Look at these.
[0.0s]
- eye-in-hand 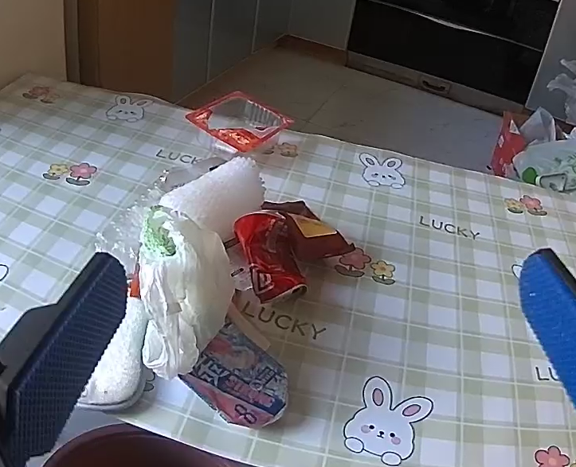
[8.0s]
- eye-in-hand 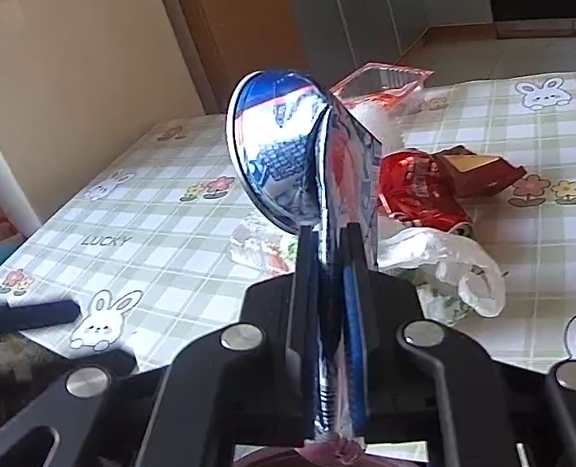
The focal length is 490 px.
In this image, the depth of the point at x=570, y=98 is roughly 1.9 ft.
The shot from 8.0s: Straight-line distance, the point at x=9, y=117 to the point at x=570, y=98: 3.0 ft.
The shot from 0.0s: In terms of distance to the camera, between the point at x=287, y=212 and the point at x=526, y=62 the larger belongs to the point at x=526, y=62.
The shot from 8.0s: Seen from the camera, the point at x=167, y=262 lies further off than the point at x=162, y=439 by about 1.7 ft.
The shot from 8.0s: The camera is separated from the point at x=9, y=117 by 2.6 ft.
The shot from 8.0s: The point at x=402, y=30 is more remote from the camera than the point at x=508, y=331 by 5.2 ft.
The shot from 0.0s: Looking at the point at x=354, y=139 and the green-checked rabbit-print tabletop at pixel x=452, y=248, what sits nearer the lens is the green-checked rabbit-print tabletop at pixel x=452, y=248.
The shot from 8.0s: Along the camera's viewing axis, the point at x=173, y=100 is 3.4 ft out.
